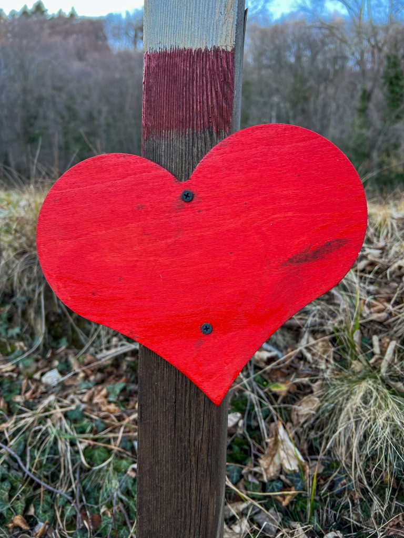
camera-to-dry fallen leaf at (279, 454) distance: 670 millimeters.
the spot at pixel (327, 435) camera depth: 683 millimeters.
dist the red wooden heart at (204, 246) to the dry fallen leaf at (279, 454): 385 millimeters.
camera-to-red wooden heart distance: 407 millimeters.
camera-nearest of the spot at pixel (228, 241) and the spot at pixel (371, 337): The spot at pixel (228, 241).
